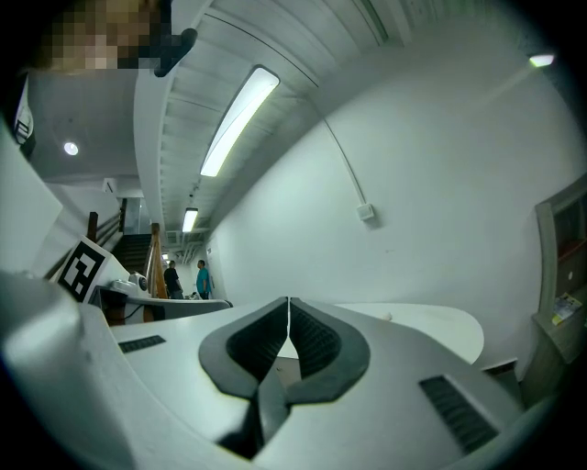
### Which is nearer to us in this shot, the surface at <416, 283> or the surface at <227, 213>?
surface at <416, 283>

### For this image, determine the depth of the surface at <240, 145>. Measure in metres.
1.55

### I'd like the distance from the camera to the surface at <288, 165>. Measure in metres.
1.29

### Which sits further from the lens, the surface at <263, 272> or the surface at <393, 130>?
surface at <263, 272>

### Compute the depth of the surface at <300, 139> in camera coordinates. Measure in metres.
1.17

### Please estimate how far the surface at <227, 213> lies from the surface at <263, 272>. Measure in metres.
1.42

